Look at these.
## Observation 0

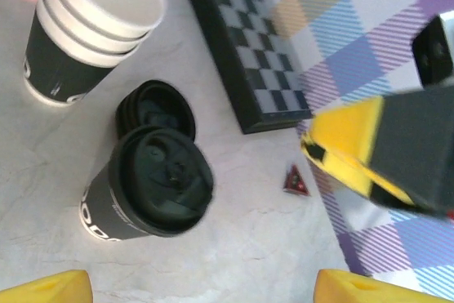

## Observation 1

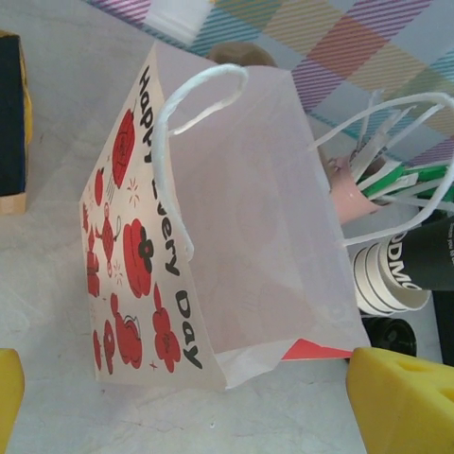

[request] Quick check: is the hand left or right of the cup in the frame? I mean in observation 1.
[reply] left
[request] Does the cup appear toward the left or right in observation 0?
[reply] left
